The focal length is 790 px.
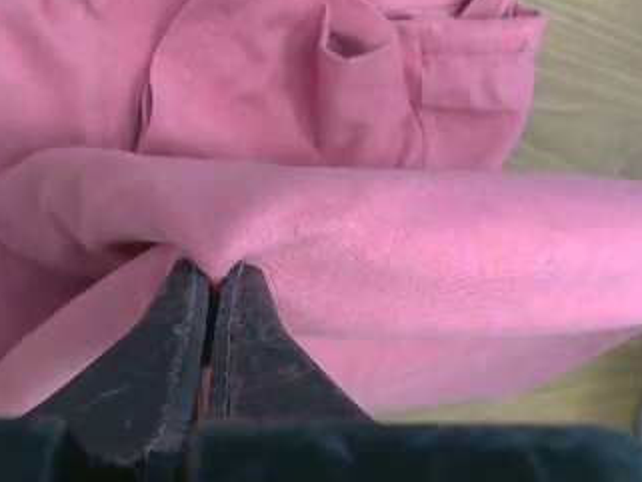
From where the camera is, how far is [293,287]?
15.0cm

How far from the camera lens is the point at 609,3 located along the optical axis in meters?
0.49

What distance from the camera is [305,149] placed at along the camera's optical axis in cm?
34.6

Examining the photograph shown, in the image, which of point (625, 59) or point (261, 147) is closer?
point (261, 147)

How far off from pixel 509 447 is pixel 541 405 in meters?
0.49

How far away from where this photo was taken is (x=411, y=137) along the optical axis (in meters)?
0.38

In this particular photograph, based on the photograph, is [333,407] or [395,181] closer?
[333,407]

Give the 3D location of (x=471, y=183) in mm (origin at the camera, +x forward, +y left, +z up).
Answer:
(182, -34, 13)

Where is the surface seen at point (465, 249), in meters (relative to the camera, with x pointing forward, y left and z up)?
(0.173, -0.031, -0.001)

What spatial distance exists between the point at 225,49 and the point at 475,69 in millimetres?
145

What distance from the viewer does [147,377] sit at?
0.09 m

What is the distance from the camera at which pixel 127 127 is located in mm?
295

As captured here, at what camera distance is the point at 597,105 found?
495 mm

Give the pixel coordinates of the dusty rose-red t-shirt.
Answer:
(207, 63)

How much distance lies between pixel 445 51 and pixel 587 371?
0.25 metres

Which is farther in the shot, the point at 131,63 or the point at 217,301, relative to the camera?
the point at 131,63

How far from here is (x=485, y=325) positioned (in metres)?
0.20

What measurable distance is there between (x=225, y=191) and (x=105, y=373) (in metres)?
0.07
